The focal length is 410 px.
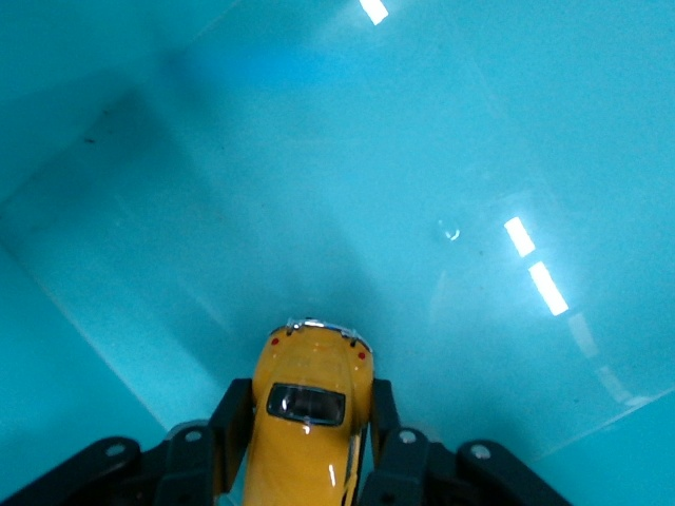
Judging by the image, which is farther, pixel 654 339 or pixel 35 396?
pixel 654 339

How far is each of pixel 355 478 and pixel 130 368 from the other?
0.11 meters

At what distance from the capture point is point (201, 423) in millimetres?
132

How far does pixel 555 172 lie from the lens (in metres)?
0.15

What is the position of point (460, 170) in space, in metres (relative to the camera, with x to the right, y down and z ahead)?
(0.045, -0.032, 0.152)

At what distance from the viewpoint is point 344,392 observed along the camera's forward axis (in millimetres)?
137

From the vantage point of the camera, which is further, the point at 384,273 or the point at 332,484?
the point at 384,273

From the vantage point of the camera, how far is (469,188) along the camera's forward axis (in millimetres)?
154

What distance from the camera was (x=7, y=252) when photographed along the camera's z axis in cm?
16.4

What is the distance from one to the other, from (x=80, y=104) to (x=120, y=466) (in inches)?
4.65

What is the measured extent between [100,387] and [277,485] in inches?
3.32

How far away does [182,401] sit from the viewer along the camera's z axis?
0.587ft

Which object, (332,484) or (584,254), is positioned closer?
(332,484)

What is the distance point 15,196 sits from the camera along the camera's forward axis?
161 millimetres

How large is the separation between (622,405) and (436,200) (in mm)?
118

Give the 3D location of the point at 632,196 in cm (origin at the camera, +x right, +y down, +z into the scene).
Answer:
(10.9, -2.2, 15.1)

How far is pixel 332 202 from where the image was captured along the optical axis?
0.16m
